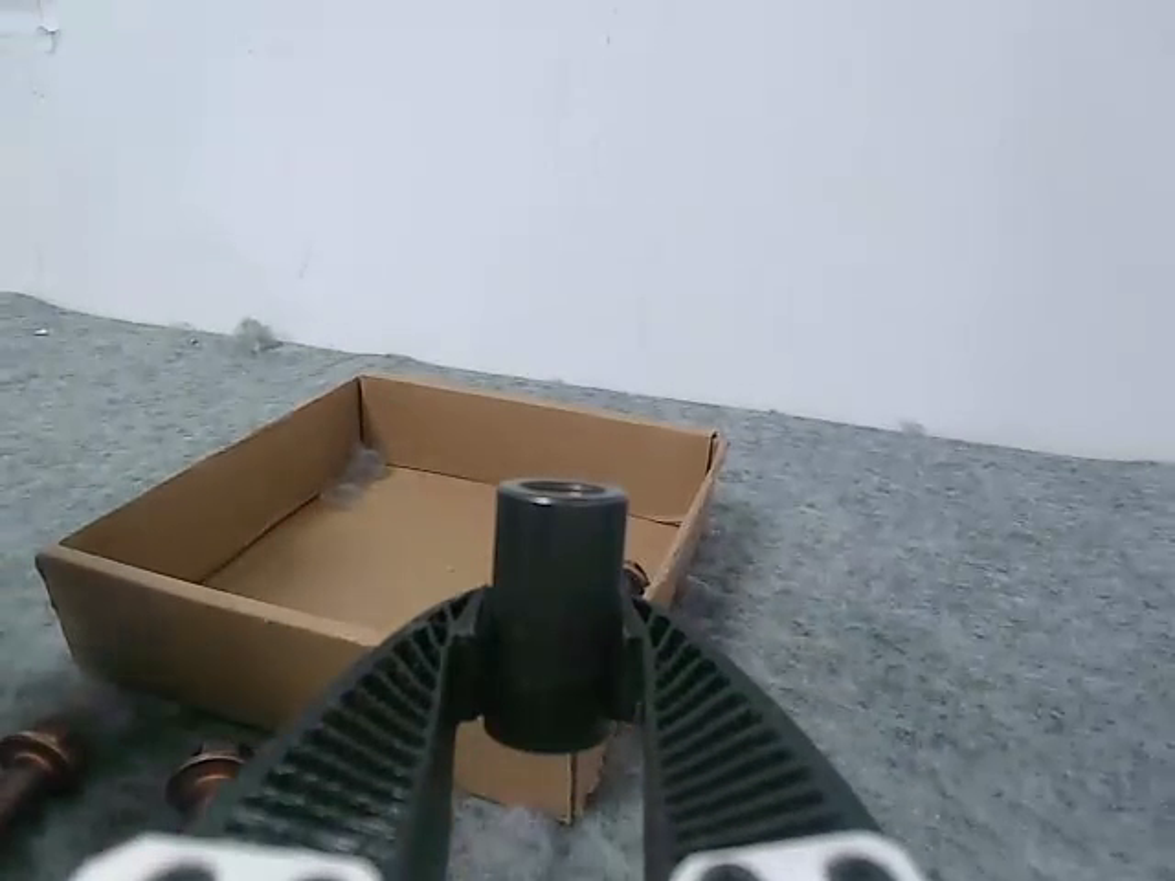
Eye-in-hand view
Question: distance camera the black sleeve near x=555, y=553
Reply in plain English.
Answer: Looking through the camera, the black sleeve near x=555, y=553 is about 10.8 cm away.

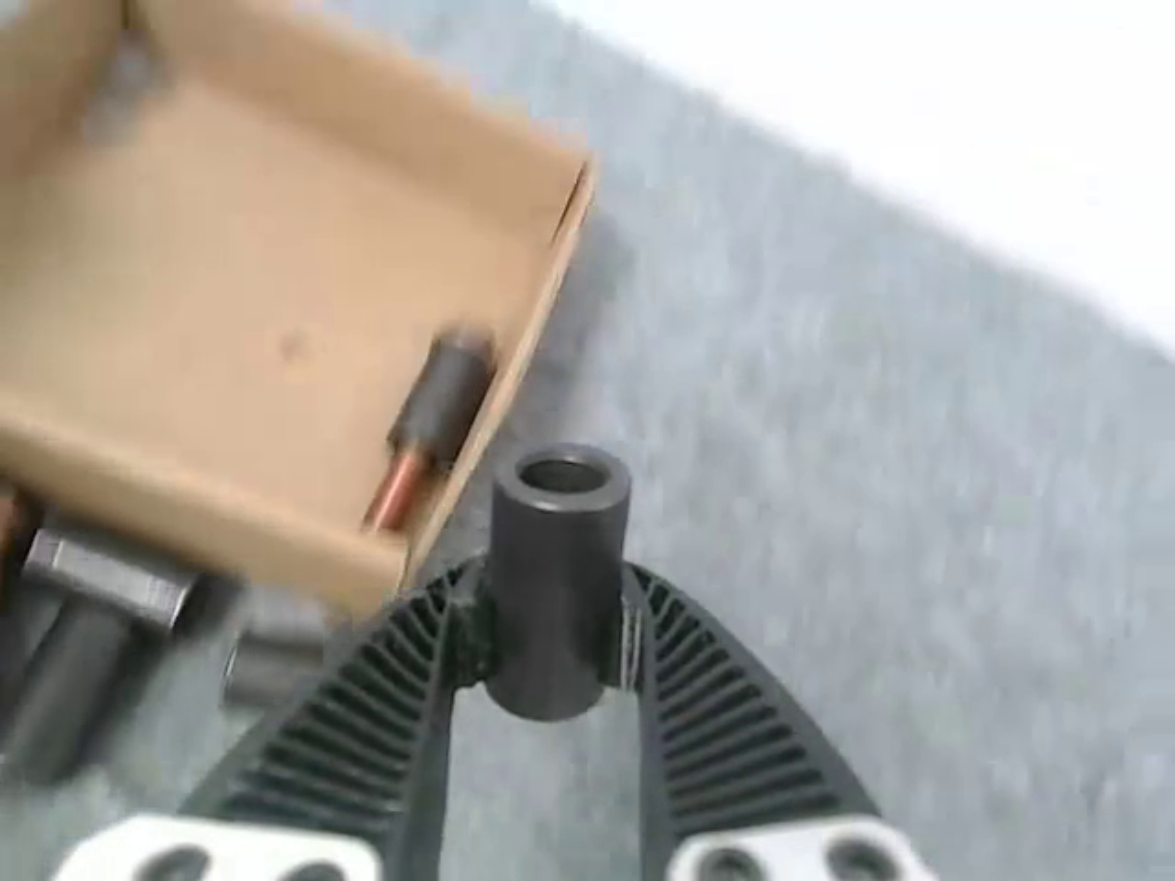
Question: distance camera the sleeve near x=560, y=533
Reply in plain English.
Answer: Looking through the camera, the sleeve near x=560, y=533 is about 10.6 cm away.

